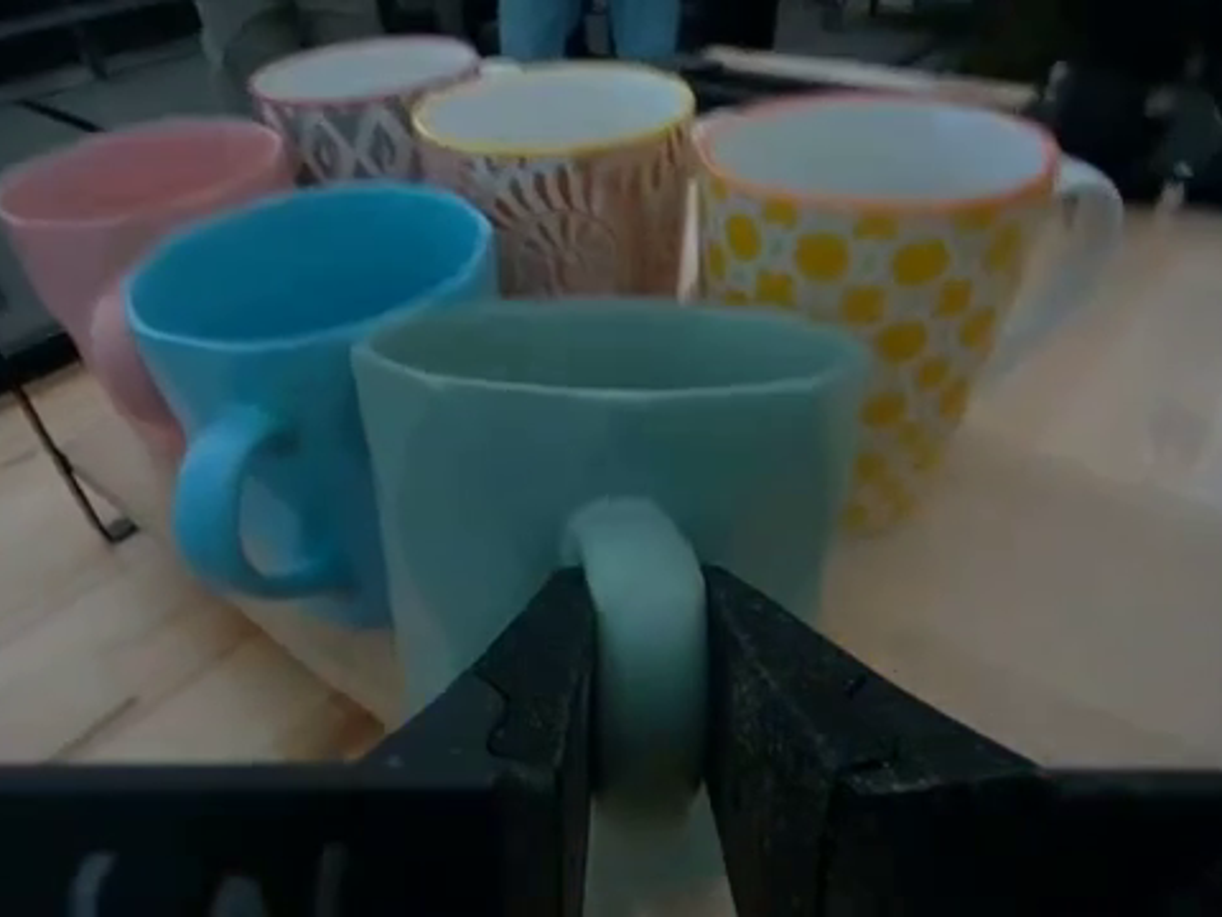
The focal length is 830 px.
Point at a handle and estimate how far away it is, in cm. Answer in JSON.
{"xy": [622, 538], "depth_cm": 10.0}
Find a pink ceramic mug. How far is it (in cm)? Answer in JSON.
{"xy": [151, 169], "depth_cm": 29.4}
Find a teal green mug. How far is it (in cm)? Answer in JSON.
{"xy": [609, 436], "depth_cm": 10.8}
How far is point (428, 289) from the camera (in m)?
0.23
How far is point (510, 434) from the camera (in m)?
0.11
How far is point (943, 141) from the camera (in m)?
0.22
